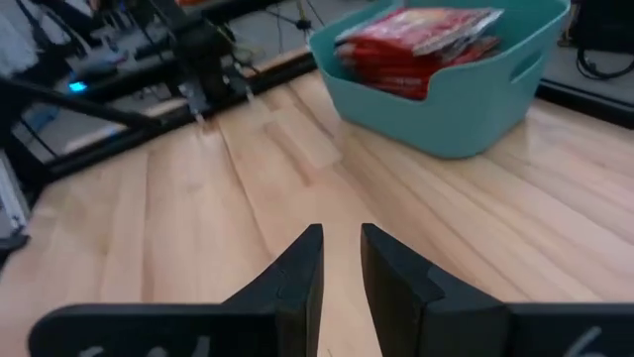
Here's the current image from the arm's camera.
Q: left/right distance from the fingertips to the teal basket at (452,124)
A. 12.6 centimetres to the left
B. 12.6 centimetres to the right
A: B
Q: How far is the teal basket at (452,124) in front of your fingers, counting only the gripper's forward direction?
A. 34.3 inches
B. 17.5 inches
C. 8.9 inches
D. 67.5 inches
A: C
